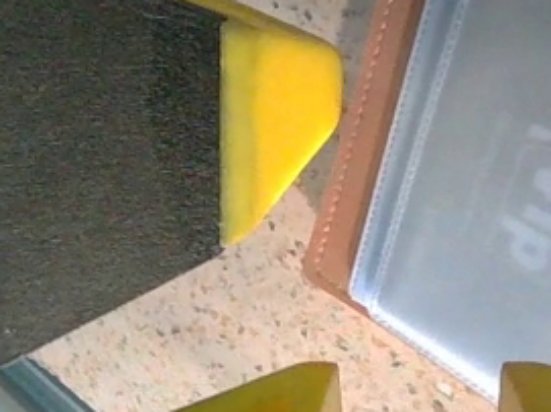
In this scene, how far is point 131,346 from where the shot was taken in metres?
0.275

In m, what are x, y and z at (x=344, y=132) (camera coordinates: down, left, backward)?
(-0.017, -0.016, -0.185)

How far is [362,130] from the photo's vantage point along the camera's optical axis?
179mm

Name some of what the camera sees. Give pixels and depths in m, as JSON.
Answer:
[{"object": "little", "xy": [537, 161], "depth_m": 0.146}]

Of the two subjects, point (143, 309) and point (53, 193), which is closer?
point (53, 193)

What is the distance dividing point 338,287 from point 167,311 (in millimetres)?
78

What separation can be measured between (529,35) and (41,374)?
0.241 m

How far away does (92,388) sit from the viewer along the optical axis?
11.73 inches

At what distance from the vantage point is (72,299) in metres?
0.119

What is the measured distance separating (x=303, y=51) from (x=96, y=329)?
182mm

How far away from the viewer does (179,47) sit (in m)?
0.109

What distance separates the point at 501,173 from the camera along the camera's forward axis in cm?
15.2

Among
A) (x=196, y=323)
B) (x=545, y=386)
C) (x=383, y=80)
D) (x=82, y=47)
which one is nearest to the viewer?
(x=545, y=386)

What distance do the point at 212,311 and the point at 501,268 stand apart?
10.6 cm

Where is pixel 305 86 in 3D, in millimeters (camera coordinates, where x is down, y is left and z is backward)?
(-20, -5, -131)

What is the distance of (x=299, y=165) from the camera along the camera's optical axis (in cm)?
13.5

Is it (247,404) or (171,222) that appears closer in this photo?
(247,404)

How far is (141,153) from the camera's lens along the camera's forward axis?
0.371 ft
